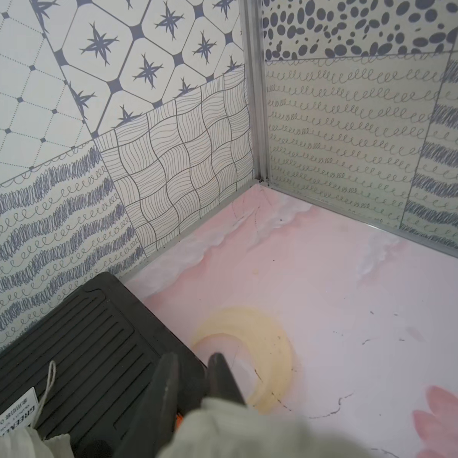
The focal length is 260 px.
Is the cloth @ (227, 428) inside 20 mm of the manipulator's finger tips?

no

